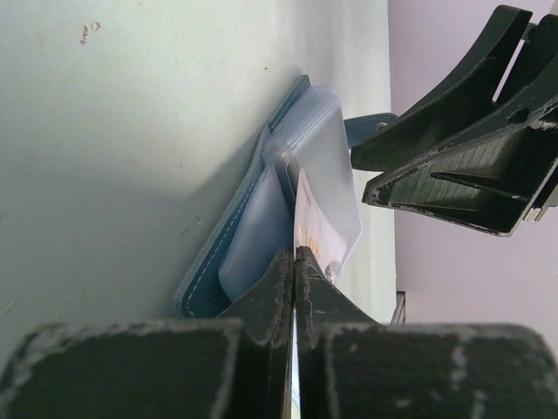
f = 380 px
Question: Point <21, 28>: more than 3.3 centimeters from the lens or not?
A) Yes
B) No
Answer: A) Yes

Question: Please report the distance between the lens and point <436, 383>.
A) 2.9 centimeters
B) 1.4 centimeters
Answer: A) 2.9 centimeters

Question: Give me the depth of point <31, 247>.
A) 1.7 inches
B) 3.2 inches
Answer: B) 3.2 inches

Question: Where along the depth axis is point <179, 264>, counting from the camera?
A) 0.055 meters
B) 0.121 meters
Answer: B) 0.121 meters

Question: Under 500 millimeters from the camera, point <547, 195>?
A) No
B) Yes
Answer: B) Yes

